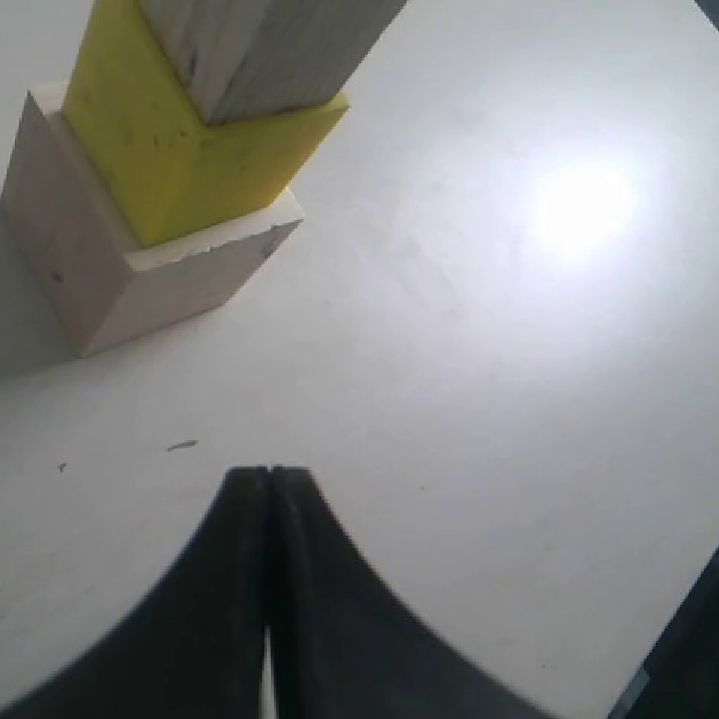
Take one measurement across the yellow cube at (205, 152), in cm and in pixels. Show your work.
Physical span: about 8.2 cm
Edge pixels: (67, 90), (284, 188)
Span in the image = sqrt((284 - 67)^2 + (188 - 90)^2) = 238 px
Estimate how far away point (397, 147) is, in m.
0.46
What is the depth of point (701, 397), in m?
0.50
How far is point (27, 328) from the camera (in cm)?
30.6
